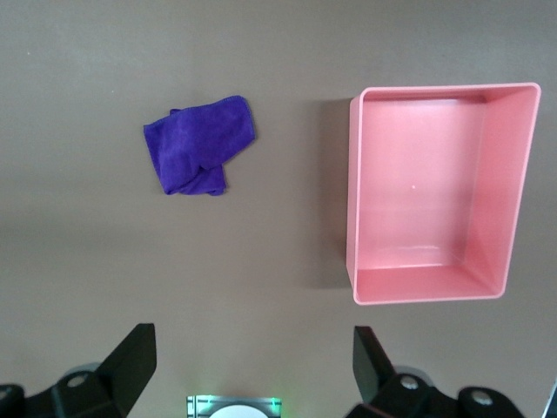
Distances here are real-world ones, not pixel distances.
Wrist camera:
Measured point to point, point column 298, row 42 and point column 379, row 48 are 12 cm apart.
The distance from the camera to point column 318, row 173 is 56 cm.
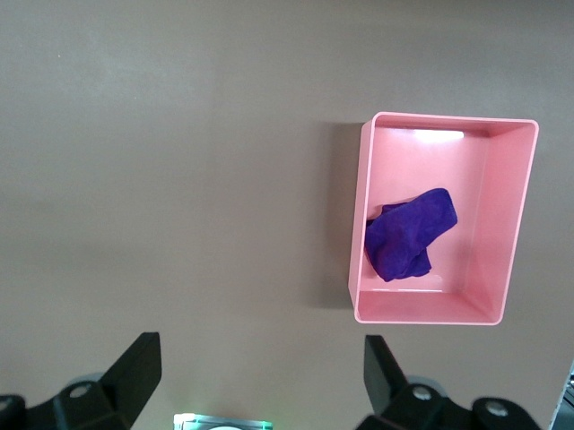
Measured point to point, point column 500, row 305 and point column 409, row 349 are 20 cm apart.
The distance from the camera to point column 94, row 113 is 56 cm.
